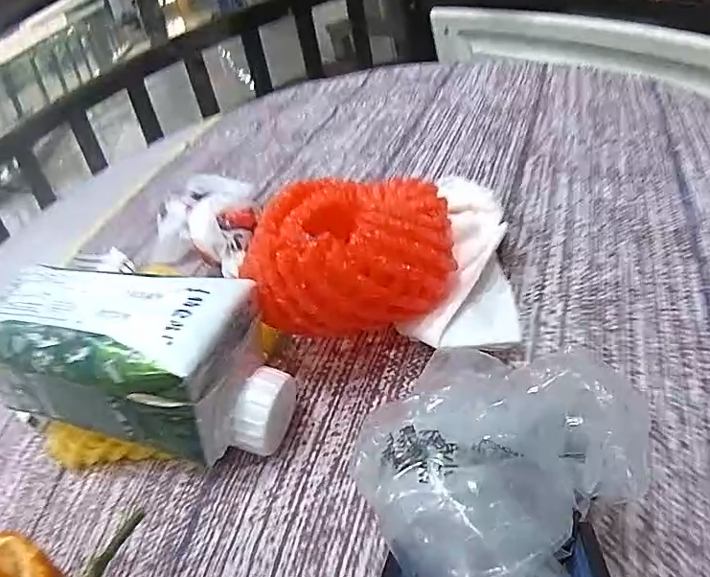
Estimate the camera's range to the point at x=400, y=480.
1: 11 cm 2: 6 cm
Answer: 1
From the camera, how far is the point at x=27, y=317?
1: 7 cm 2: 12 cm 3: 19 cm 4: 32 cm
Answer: 3
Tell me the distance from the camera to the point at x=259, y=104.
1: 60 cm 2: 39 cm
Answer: 1
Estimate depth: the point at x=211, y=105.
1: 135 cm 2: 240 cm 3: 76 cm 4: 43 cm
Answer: 1
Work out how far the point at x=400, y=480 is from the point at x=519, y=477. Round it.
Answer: 2 cm.
